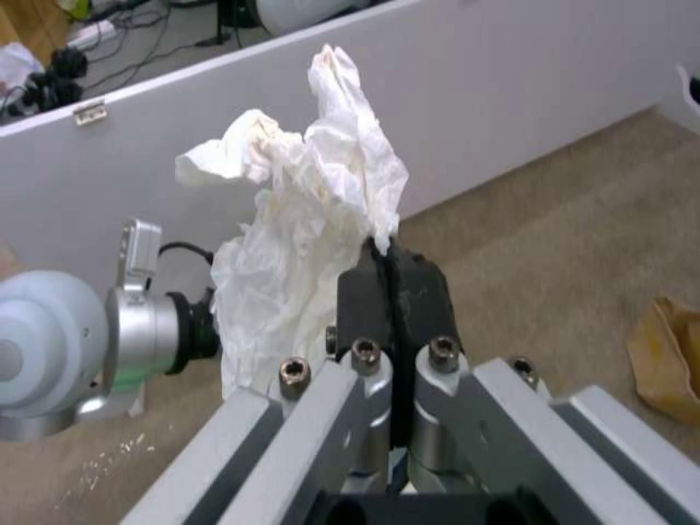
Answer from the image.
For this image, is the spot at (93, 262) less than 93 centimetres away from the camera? yes
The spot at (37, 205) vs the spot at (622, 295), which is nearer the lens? the spot at (37, 205)
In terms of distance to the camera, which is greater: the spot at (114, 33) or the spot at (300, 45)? the spot at (114, 33)
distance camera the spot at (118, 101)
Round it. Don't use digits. fifty-six centimetres
